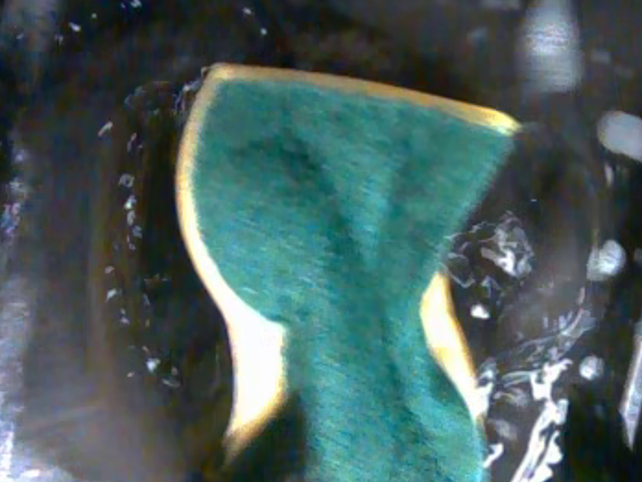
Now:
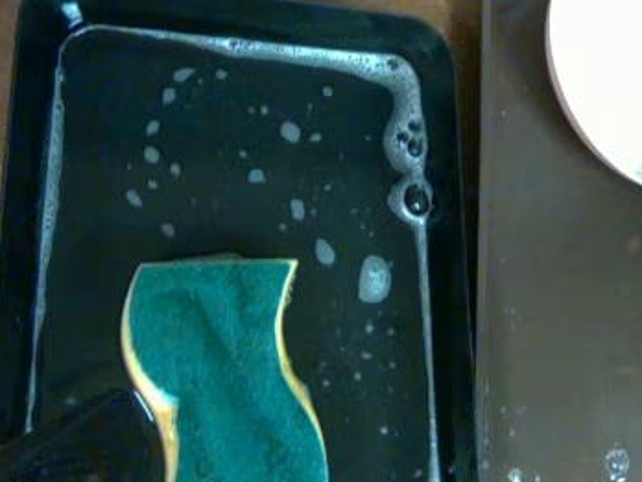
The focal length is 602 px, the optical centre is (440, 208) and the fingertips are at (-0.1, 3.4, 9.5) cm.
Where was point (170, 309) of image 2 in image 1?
[270, 176]
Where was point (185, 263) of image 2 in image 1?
[307, 84]
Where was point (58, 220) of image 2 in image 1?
out of view
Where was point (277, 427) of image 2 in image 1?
[414, 390]
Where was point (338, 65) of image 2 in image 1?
out of view
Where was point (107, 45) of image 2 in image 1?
out of view
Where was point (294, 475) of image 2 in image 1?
[431, 465]
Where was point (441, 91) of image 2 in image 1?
out of view
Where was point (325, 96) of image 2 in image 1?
out of view
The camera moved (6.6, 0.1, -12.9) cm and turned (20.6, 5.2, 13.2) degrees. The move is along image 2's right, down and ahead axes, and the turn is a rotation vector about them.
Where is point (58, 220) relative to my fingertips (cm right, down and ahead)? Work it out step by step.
Match in image 1: out of view, so can't triangulate
Depth ≈ 25.8 cm
Right of the camera ≈ -16.6 cm
Down from the camera ≈ 0.5 cm
Offset = (right, down, depth) − fingertips = (-16.6, 0.5, 25.8) − (-0.1, 3.4, 9.5) = (-16.5, -2.9, 16.3) cm
Between the fingers? no
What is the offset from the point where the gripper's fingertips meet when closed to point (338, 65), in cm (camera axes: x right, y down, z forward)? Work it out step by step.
Match in image 1: out of view, so can't triangulate
Depth ≈ 32.1 cm
Right of the camera = (x − centre x) × depth ÷ focal length = (338 − 440) × 32.1 ÷ 602 = -5.4 cm
Down from the camera = (y − centre y) × depth ÷ focal length = (65 − 208) × 32.1 ÷ 602 = -7.6 cm
Offset = (right, down, depth) − fingertips = (-5.4, -7.6, 32.1) − (-0.1, 3.4, 9.5) = (-5.3, -11.0, 22.6) cm
Between the fingers? no
